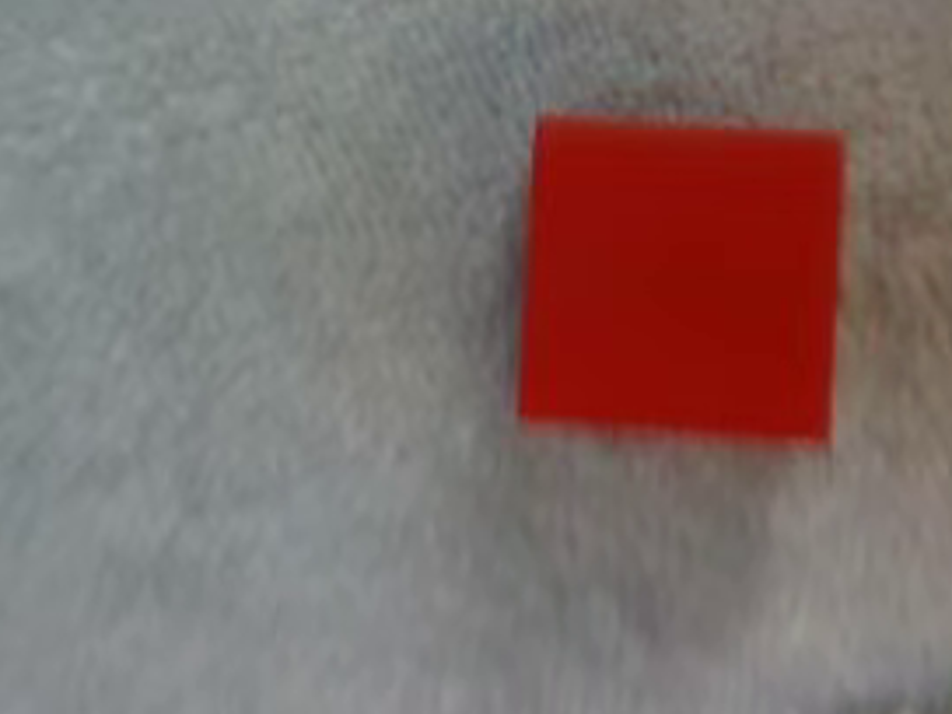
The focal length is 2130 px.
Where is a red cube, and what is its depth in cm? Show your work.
Pixel: (680, 278)
Edge pixels: (521, 270), (839, 290)
Size in pixels = sqrt((839 - 521)^2 + (290 - 270)^2) = 319 px
Physical size: about 4.0 cm
Distance from the camera = focal length * physical size / size in pixels = 2130 * 4.0 / 319 = 26.7 cm
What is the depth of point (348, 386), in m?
0.313
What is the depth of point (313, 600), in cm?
31.2
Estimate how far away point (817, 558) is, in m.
0.307
